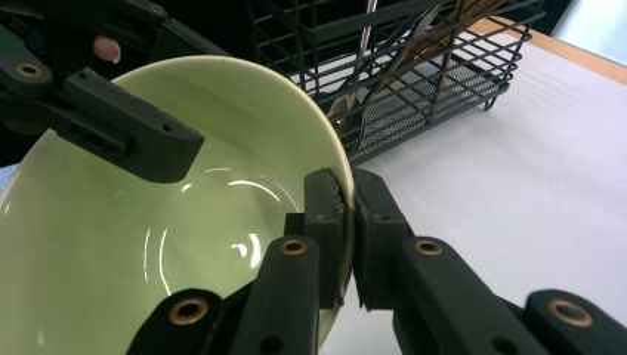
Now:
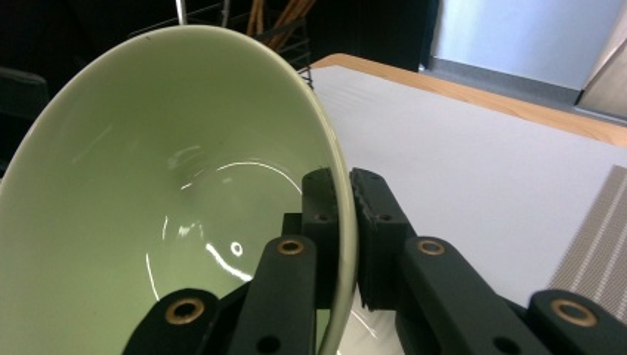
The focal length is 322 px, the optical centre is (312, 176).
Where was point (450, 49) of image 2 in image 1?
[579, 31]
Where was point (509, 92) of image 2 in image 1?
out of view
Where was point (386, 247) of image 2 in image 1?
on the gripper
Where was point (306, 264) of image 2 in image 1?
on the gripper
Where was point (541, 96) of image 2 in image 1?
out of view
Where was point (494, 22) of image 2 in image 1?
out of view
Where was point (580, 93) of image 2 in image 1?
out of view
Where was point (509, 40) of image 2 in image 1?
out of view
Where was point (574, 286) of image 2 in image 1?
out of view
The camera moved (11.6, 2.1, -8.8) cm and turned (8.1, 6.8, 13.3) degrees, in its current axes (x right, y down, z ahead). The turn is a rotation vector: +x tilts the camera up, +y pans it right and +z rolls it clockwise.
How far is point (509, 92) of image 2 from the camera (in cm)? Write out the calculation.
Same point in image 1: out of view, so can't triangulate
Depth ≈ 161.5 cm
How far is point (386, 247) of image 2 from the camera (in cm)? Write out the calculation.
Same point in image 1: it moves with the camera, so can't triangulate
Depth ≈ 6.9 cm
